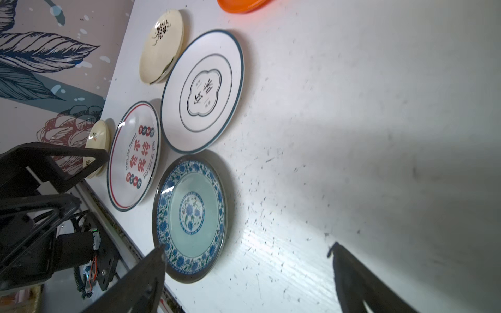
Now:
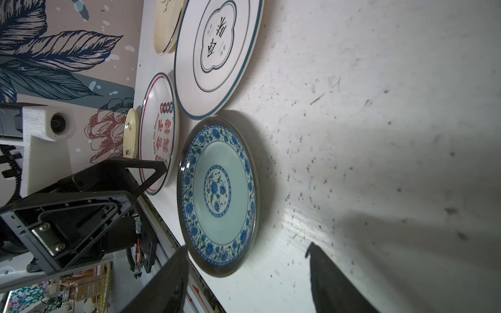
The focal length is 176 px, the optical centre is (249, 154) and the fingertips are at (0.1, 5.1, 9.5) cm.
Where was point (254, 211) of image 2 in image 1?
[223, 230]
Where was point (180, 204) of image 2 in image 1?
[155, 222]
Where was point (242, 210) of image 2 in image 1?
[212, 229]
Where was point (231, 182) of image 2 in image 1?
[205, 206]
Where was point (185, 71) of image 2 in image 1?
[171, 109]
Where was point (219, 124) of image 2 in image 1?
[199, 160]
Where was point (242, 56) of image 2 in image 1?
[224, 114]
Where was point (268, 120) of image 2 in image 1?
[238, 166]
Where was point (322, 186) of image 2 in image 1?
[268, 216]
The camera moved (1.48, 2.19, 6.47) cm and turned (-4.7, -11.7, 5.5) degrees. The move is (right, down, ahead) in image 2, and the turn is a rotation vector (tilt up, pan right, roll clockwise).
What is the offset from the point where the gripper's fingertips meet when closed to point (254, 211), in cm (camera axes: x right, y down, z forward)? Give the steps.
Same point in image 1: (223, 230)
Lens distortion: small, but non-square pixels can throw off triangulation
Depth ~ 14.4 cm
Right of the camera ~ 0.5 cm
Down from the camera ~ 4.3 cm
From the fingertips = (right, down, depth) - fingertips = (0.5, 4.3, 14.4) - (0.1, 5.1, 9.5) = (0.4, -0.8, 4.9) cm
Would closing now pinch that exact spot? no
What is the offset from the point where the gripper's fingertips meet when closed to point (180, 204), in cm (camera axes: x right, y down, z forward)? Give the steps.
Same point in image 1: (155, 222)
Lens distortion: small
Corrected for the turn = (155, 222) rotated by (4.7, 11.7, -5.5) degrees = (204, 208)
Shift in x = 204 - 180 = 24 px
Pixels from centre = 204 - 249 = -45 px
Depth = (focal length * move right - pixels from centre * move ahead) / shift = (176 * 1.48 - (-45) * 6.47) / 24 = (260.48 - (-291.15)) / 24 = 551.63 / 24 = 23.0 cm
Right of the camera ~ -8.9 cm
Down from the camera ~ 6.1 cm
From the fingertips = (right, down, depth) - fingertips = (-8.9, 6.1, 23.0) - (0.1, 5.1, 9.5) = (-9.0, 1.0, 13.5) cm
Would closing now pinch that exact spot? no
